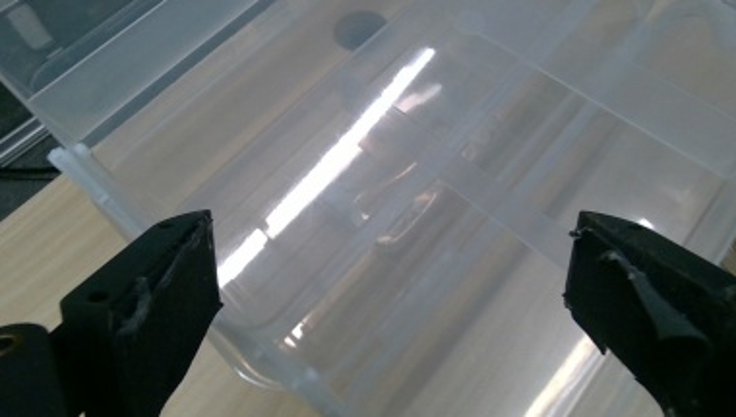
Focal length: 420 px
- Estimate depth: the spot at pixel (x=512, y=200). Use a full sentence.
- In this image, the depth of the spot at pixel (x=512, y=200) is roughly 12.0 inches.
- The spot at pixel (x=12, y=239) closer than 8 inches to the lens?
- No.
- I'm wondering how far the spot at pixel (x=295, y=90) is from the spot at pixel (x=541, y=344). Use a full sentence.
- As the crow flies, the spot at pixel (x=541, y=344) to the spot at pixel (x=295, y=90) is 10.2 inches.
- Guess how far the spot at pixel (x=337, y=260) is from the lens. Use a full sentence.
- The camera's distance to the spot at pixel (x=337, y=260) comes out to 11.3 inches.
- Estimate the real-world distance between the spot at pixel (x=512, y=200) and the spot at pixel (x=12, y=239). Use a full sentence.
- The distance separating the spot at pixel (x=512, y=200) and the spot at pixel (x=12, y=239) is roughly 14.4 inches.
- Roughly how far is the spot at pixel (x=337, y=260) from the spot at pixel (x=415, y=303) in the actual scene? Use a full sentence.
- distance from the spot at pixel (x=337, y=260) to the spot at pixel (x=415, y=303) is roughly 2.3 inches
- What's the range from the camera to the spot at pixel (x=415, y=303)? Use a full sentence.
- The picture puts the spot at pixel (x=415, y=303) at a depth of 10.9 inches.
